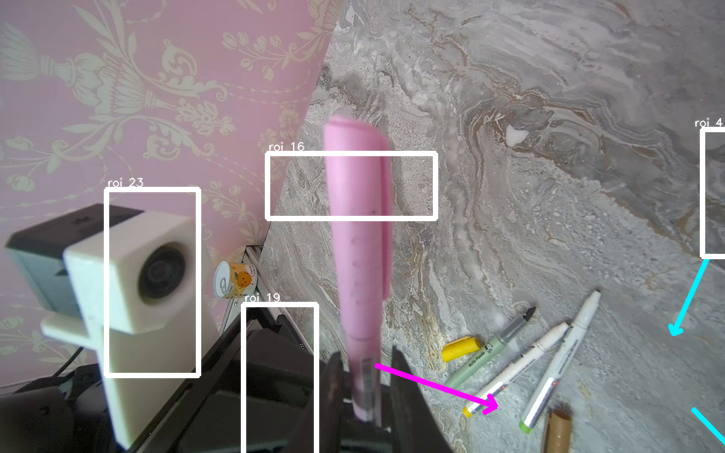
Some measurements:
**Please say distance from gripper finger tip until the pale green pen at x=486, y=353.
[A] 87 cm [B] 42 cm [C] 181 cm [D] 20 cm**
D

